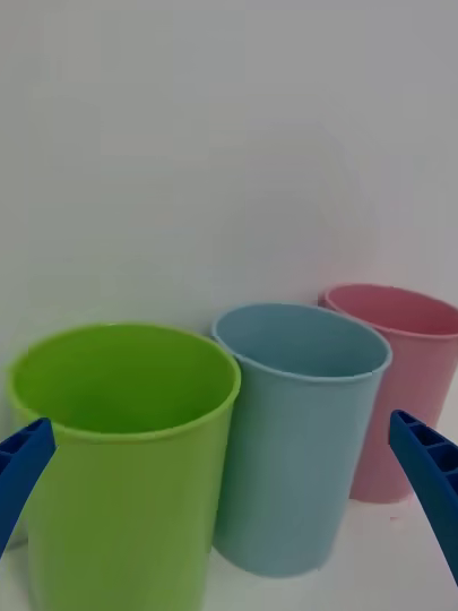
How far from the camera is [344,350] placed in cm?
47.2

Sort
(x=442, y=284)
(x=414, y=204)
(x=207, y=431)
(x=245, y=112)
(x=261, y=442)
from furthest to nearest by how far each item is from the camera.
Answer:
(x=442, y=284)
(x=414, y=204)
(x=245, y=112)
(x=261, y=442)
(x=207, y=431)

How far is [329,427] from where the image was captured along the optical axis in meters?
0.364

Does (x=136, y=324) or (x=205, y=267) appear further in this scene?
(x=205, y=267)

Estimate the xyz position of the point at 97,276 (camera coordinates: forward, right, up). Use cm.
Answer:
(39.2, -11.6, 2.6)

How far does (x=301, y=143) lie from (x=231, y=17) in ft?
0.457

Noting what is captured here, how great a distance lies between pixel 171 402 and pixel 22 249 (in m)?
0.184

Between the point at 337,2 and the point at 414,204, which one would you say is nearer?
the point at 337,2

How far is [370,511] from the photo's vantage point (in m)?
0.514

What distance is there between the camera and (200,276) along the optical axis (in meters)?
0.455

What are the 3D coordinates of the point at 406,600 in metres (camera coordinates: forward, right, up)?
(0.416, 0.166, -0.276)

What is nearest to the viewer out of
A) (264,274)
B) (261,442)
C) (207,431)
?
(207,431)

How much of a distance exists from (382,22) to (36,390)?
20.00 inches

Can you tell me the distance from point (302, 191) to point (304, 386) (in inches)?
9.53

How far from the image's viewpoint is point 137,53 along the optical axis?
0.350 meters

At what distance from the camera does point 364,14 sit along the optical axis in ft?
1.511

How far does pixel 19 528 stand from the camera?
0.430 metres

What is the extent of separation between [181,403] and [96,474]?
5.72 inches

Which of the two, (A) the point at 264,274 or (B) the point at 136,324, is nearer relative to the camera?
(B) the point at 136,324

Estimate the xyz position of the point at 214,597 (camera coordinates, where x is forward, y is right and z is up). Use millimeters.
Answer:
(401, -13, -265)

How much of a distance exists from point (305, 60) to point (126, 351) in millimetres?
335

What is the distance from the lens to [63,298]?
1.250ft

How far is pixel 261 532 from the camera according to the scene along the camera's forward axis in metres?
0.407
